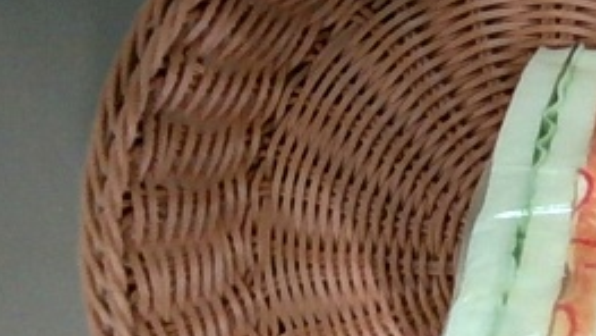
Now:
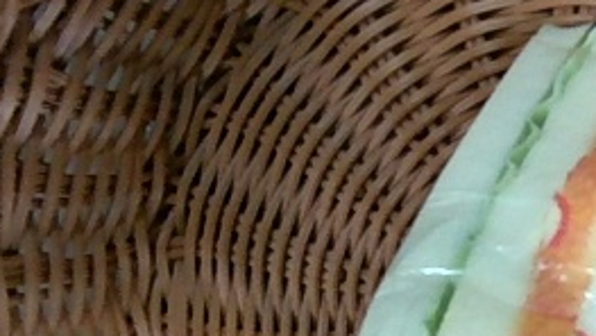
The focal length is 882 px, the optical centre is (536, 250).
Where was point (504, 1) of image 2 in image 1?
[507, 25]
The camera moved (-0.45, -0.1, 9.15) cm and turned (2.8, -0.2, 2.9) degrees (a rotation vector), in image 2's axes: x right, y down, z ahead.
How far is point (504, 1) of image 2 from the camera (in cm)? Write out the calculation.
Match in image 1: (507, 25)
Lens distortion: small
Corrected for the turn = (507, 25) rotated by (-2.8, 0.2, -2.9) degrees = (500, 72)
Shift in y = 72 − 1 = 71 px
Pixels from centre = 72 − 250 = -178 px
Depth = (focal length × move down − pixels from centre × move ahead) ÷ shift = (882 × (-0.1) − (-178) × 9.15) ÷ 71 = (-88.2 − (-1628.7)) ÷ 71 = 1540.5 ÷ 71 = 21.7 cm
